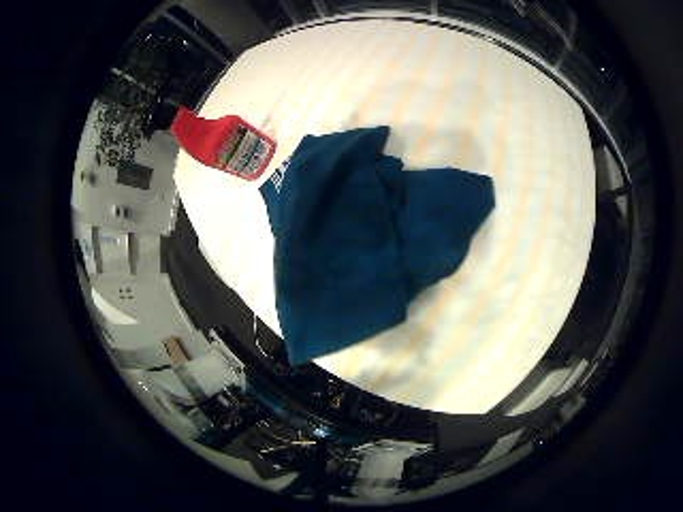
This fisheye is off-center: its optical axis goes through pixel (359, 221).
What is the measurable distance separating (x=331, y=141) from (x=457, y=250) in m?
0.216

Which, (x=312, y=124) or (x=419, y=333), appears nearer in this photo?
(x=419, y=333)

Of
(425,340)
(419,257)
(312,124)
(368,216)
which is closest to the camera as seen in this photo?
(419,257)

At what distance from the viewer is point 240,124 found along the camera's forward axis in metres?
0.215

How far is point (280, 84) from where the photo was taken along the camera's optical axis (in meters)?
0.364

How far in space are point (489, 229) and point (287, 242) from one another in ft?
0.921

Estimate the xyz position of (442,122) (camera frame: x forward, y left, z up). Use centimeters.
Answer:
(24.1, -14.1, 16.0)

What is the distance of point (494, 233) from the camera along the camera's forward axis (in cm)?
20.3

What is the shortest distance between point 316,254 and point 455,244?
146mm

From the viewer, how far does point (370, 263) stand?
155 millimetres

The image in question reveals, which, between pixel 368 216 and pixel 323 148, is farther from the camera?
pixel 323 148

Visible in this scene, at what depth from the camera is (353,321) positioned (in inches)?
5.20

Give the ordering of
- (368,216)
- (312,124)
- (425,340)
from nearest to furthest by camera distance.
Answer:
1. (368,216)
2. (425,340)
3. (312,124)

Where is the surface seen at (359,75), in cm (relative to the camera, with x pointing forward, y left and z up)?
(29.7, 0.8, 31.6)

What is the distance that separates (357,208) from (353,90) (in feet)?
0.919

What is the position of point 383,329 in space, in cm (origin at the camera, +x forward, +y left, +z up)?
(12.8, -1.9, -10.8)

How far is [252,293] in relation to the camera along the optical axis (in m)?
0.290

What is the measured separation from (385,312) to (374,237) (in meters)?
0.074

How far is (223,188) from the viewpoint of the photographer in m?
0.357

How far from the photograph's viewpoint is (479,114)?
226mm

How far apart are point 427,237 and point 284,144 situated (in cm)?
33.3

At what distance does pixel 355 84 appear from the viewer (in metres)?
0.294

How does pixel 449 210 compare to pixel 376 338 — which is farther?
pixel 376 338
